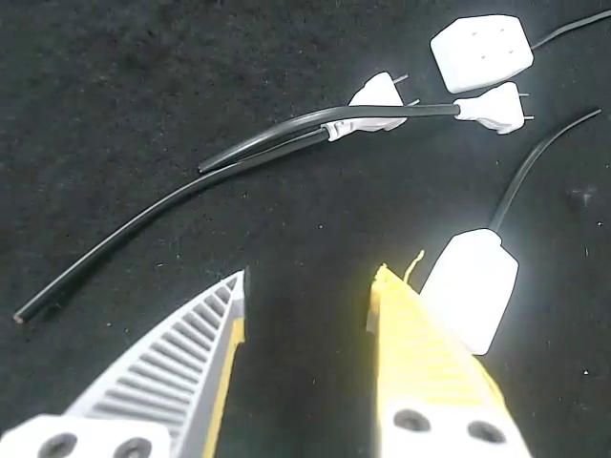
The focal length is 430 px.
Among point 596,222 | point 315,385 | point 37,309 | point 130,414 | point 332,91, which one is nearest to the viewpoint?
point 130,414

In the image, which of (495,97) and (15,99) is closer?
(15,99)

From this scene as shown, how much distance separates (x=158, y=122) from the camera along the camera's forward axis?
0.535ft

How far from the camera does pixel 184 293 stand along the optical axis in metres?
0.157

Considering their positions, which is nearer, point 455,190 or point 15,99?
point 15,99

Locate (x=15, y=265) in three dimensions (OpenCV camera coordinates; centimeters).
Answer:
(-9.0, 1.4, 14.0)

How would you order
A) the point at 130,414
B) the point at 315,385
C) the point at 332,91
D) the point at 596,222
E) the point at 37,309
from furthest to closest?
the point at 596,222 → the point at 332,91 → the point at 315,385 → the point at 37,309 → the point at 130,414

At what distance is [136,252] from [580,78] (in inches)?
9.99

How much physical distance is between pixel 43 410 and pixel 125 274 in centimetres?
4.8

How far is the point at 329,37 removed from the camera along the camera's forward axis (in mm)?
194

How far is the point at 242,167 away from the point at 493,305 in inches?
4.50

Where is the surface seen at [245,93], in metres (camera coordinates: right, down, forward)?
(-0.020, -0.052, 0.176)

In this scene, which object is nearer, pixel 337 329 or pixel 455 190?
pixel 337 329

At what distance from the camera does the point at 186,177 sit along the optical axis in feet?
0.536

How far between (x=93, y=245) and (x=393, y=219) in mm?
121

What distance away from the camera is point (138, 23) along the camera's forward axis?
0.545 feet

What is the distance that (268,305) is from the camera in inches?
6.56

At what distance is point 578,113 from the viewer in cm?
24.1

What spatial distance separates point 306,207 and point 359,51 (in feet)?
0.256

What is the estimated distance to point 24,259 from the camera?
0.142 m

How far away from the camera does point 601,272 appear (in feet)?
0.763

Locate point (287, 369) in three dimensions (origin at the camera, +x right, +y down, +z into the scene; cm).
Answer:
(-0.2, 5.6, 16.5)

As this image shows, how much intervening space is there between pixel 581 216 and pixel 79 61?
9.80 inches
